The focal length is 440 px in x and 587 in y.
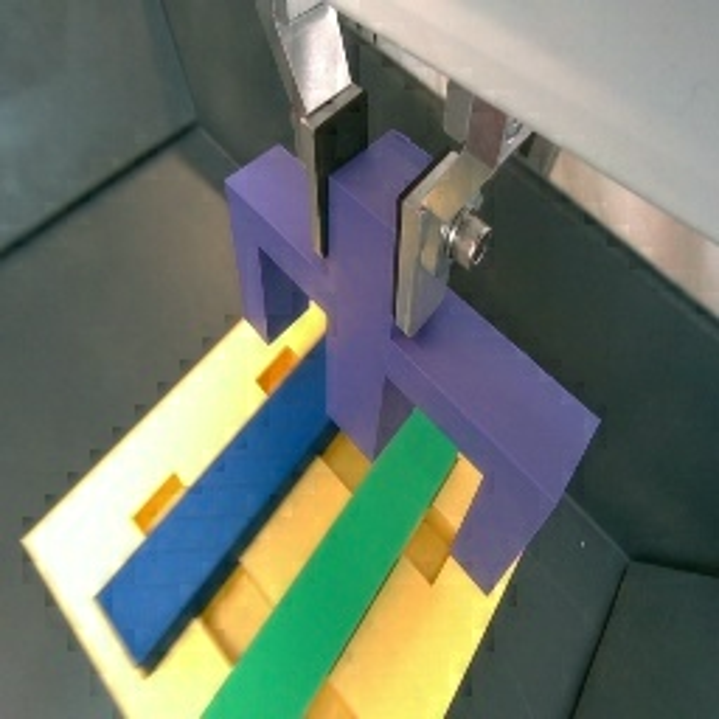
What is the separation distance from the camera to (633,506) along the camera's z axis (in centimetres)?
32.8

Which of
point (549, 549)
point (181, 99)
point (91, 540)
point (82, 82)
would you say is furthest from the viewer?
point (181, 99)

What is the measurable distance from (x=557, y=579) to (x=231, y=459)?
0.254 meters

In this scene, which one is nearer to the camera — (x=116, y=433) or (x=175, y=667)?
(x=175, y=667)

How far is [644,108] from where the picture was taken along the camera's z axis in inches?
2.38

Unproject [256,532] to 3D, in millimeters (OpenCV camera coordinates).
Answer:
(-57, 79, 265)

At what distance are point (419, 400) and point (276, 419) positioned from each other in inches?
5.54

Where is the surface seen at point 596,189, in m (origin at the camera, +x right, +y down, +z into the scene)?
(0.194, -0.101, 0.345)

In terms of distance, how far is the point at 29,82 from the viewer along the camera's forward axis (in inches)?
15.79

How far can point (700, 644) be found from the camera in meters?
0.278

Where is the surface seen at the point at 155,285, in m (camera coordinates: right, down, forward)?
(-0.181, -0.051, 0.404)

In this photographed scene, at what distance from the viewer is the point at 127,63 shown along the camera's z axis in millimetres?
447

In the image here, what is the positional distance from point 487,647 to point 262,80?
15.82 inches

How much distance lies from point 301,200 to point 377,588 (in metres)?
0.159

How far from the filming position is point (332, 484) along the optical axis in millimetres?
288

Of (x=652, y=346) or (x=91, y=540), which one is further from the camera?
(x=652, y=346)

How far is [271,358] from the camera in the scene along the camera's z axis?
1.060 feet

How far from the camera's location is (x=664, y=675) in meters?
0.278

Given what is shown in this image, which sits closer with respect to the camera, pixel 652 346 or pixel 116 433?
pixel 652 346

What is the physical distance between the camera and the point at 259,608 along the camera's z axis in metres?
0.278

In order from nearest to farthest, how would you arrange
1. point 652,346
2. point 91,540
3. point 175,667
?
point 175,667
point 91,540
point 652,346

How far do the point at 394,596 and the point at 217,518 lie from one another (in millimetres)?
111

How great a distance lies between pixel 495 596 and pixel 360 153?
0.725 feet
